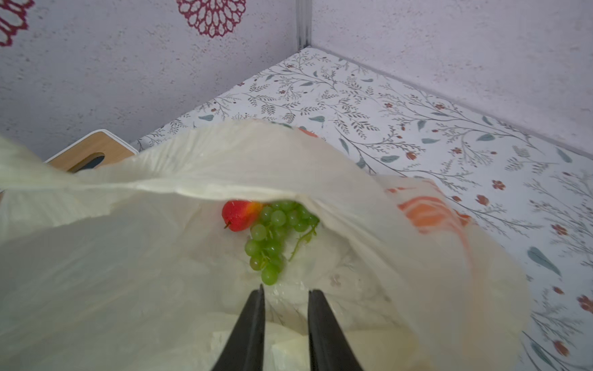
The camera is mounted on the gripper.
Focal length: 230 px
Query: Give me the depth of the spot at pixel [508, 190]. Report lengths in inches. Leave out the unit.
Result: 13.2
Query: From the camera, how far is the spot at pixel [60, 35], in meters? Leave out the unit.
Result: 0.322
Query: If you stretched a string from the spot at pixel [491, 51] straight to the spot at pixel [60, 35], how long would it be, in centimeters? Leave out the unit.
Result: 70.5
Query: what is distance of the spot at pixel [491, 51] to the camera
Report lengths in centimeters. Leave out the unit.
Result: 39.8
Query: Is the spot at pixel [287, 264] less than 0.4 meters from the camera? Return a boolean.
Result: True
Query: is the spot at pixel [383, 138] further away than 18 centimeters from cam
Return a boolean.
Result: True
